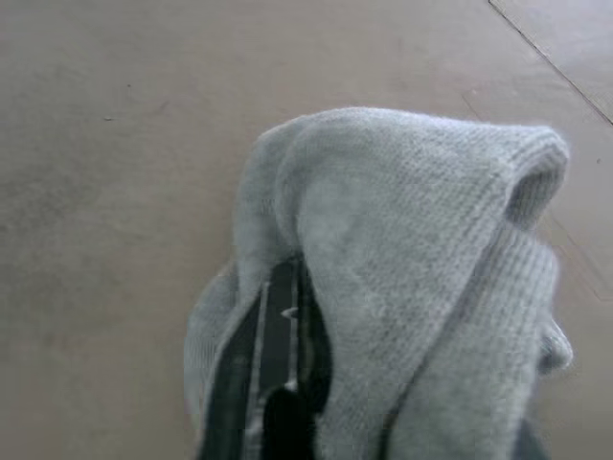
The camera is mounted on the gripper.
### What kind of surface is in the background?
A smooth, brownish-grey surface with thin seam lines

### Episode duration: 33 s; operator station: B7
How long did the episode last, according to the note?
33 s

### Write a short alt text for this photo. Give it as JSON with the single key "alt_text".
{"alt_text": "A black gripper holding a bunched-up grey knitted fabric above a plain brownish-grey surface"}

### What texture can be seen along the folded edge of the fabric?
Ribbed knit

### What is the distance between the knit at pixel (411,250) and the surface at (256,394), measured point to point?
Approximately 0.035 m.

